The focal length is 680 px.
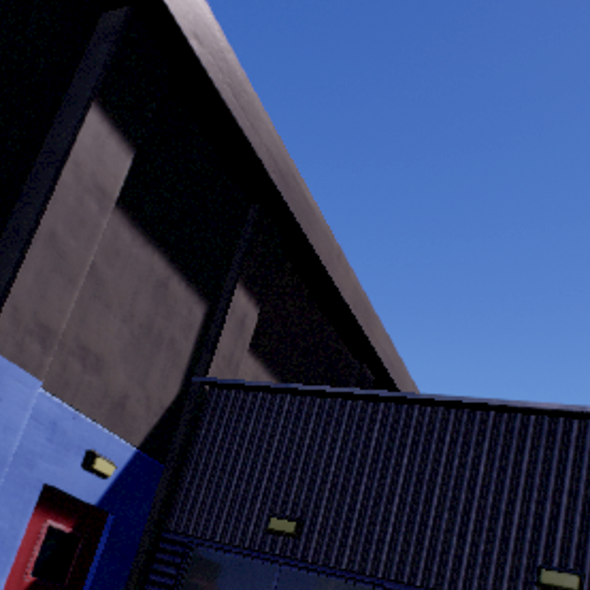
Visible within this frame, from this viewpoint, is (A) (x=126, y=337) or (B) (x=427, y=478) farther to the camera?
(A) (x=126, y=337)

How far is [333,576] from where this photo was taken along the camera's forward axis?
8.59 metres

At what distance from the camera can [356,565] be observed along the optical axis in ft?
27.9

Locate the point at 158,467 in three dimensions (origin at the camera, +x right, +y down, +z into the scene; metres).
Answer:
(-2.13, 2.70, 10.14)

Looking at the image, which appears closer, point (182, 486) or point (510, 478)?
point (510, 478)

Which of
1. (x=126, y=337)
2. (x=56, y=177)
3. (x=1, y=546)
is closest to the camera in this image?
(x=1, y=546)

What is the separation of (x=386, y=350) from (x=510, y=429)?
8315 millimetres

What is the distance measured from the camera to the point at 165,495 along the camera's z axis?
393 inches

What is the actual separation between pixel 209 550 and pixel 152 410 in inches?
89.7

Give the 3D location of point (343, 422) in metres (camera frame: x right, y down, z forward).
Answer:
(0.69, 1.90, 9.76)

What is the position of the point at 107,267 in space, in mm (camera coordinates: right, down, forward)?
(-2560, -314, 9275)

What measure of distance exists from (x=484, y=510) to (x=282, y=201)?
6.38m

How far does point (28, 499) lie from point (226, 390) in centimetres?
383

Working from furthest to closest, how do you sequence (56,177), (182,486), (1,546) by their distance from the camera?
(182,486), (56,177), (1,546)

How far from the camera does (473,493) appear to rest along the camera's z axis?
27.9ft

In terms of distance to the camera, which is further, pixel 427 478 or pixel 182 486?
pixel 182 486

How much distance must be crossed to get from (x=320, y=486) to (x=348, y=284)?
6268 mm

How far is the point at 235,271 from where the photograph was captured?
11942 millimetres

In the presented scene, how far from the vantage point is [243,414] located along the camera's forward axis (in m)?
10.5

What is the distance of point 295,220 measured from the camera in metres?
12.7

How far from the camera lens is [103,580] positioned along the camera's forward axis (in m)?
8.96

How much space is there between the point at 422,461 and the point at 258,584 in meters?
2.85

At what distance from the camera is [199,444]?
34.5 feet
